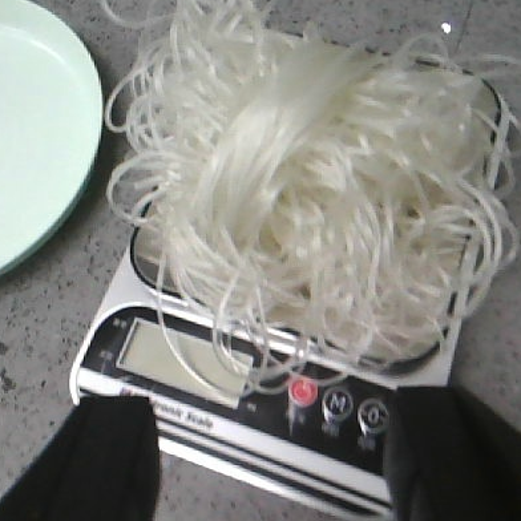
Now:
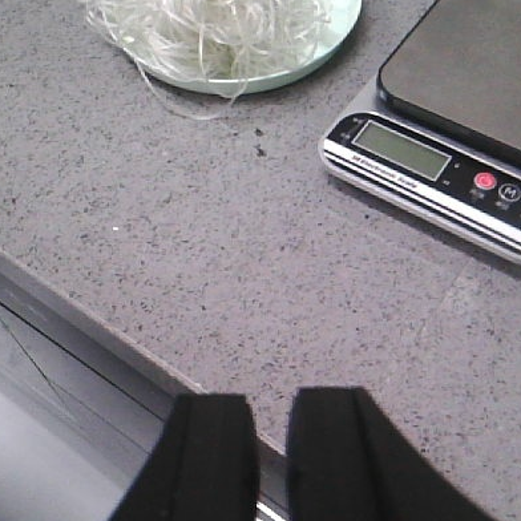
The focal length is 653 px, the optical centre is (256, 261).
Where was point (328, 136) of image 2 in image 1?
[84, 361]
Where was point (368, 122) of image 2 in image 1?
[135, 323]
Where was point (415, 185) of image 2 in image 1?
[210, 423]
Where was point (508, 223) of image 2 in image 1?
[344, 461]
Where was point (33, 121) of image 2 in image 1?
out of view
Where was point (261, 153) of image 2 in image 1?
[8, 384]
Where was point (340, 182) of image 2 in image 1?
hidden
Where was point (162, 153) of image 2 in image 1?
out of view
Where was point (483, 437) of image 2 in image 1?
out of view
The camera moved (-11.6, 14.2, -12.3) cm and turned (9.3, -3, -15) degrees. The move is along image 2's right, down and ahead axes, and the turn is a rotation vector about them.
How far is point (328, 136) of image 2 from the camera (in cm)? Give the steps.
In image 1: (84, 361)
Lens distortion: small
Corrected for the turn = (84, 361) rotated by (-9.3, 3, 15) degrees = (80, 424)
Disparity in y = 424 - 136 = 288 px
Pixels from centre = 424 - 261 = 163 px
Depth = (focal length × move down - pixels from centre × move ahead) / disparity = (653 × 14.2 - 163 × (-12.3)) / 288 = (9272.6 - (-2004.9)) / 288 = 11277.5 / 288 = 39.2 cm
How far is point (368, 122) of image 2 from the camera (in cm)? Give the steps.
In image 1: (135, 323)
Lens distortion: small
Corrected for the turn = (135, 323) rotated by (-9.3, 3, 15) degrees = (141, 400)
Disparity in y = 400 - 122 = 278 px
Pixels from centre = 400 - 261 = 139 px
Depth = (focal length × move down - pixels from centre × move ahead) / disparity = (653 × 14.2 - 139 × (-12.3)) / 278 = (9272.6 - (-1709.7)) / 278 = 10982.3 / 278 = 39.5 cm
